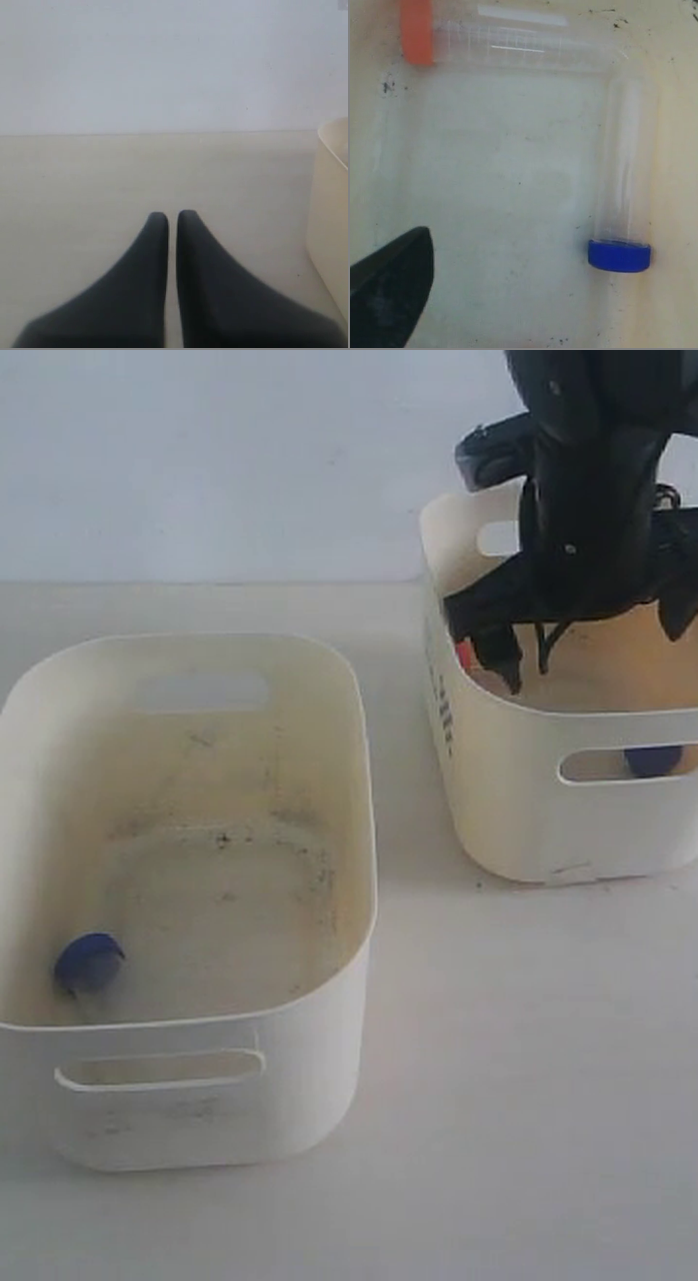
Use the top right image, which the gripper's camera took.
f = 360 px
The end-effector-frame vertical offset from the gripper line to the orange-cap tube located at column 514, row 47 comes out to 6 centimetres up.
The off-center distance of the orange-cap tube located at column 514, row 47 from the gripper centerline is 3 centimetres left.
To be in line with the blue-cap tube located at column 626, row 174, the fingertips should slide 3 centimetres right.
Looking down the gripper's axis, the fingertips are behind the orange-cap tube located at column 514, row 47 by 10 centimetres.
